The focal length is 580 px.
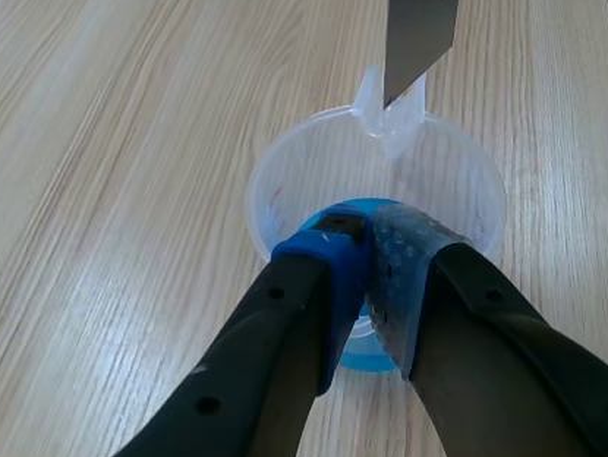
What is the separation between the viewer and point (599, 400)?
0.065m

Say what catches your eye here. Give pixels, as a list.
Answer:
- beaker (280, 185)

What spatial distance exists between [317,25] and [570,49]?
171 millimetres

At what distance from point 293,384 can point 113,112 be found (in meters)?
0.329

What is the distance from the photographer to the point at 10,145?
362mm

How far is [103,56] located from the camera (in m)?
0.408

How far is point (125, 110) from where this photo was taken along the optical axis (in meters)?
0.373

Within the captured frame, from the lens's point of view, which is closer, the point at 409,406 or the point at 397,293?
the point at 397,293

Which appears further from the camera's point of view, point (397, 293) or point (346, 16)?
point (346, 16)

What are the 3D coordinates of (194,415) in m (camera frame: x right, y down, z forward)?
(-0.012, 0.021, 0.064)

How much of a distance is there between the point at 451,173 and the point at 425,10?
56 millimetres

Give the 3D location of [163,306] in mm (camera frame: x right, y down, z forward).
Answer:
(-70, 39, 287)

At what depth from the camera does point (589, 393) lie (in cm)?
6.6

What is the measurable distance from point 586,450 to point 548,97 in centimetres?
33.2

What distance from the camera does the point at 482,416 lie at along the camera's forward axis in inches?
3.28

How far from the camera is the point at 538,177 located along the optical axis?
1.035ft

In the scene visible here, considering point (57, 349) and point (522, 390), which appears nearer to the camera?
point (522, 390)

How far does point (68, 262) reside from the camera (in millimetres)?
307
